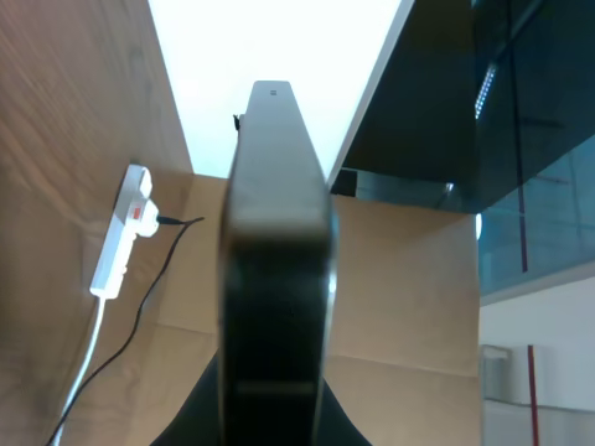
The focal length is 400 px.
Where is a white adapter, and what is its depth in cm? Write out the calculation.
Pixel: (135, 214)
Endpoints: (111, 298), (149, 174)
Size in pixels = √((149 - 111)² + (298 - 174)²) = 130 px
Physical size ≈ 19.9 cm
Distance from the camera = focal length × physical size / size in pixels = 400 × 19.9 / 130 = 61.2 cm
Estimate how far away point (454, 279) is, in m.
1.041
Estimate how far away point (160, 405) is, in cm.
93.7
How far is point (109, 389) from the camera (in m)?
0.728
